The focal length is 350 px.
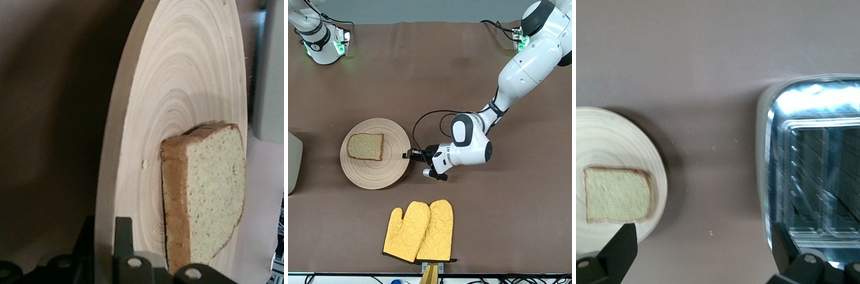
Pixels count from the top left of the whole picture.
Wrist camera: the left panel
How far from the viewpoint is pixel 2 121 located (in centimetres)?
14.2

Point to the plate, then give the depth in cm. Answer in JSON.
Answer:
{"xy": [171, 106], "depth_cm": 25.3}

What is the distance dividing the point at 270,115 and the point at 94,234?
0.454 meters

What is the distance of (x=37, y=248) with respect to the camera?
0.177m

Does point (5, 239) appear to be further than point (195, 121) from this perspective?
No

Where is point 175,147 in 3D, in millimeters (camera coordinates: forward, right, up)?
(253, 23, -4)

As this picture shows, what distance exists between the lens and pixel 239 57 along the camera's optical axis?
32.5 centimetres

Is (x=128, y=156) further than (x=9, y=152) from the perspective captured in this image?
Yes

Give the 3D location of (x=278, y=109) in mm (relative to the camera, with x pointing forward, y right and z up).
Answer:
(534, 205, 49)

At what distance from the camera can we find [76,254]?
128 millimetres

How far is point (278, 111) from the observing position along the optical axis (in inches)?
21.05

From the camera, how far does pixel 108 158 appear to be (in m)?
0.138

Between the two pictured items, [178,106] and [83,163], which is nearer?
[83,163]

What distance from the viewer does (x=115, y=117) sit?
13.9cm

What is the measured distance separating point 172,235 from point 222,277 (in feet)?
0.524

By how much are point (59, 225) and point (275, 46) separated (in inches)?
16.98

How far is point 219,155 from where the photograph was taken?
0.303 meters

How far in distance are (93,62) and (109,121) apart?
6.1 centimetres
